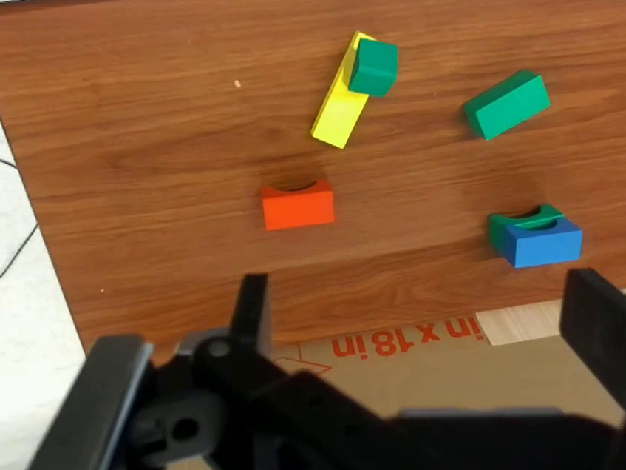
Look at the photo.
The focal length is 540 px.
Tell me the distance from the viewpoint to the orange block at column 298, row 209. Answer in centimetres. 47.3 cm
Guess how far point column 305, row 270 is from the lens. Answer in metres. 0.526 m
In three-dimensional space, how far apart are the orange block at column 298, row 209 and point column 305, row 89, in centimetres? 10.1 cm
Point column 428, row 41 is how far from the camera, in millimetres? 443 mm
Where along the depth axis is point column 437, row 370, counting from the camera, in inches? 20.2 in
